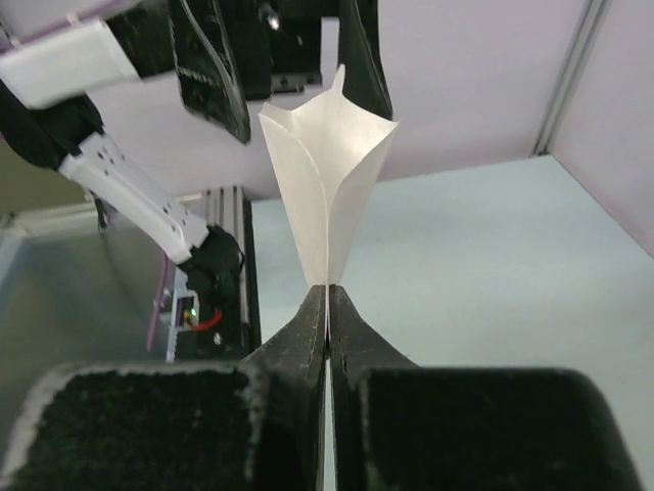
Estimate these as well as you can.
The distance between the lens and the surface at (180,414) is 32 mm.
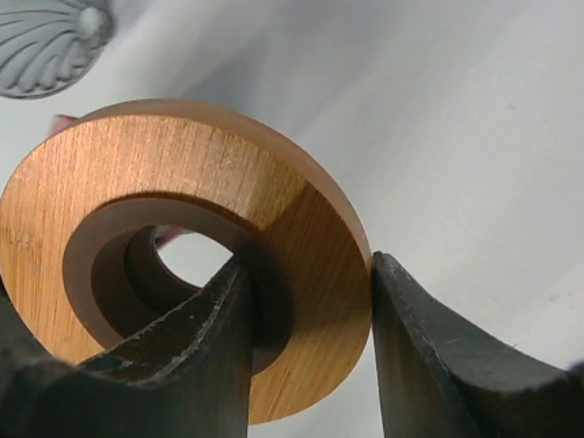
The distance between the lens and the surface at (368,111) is 366 mm.
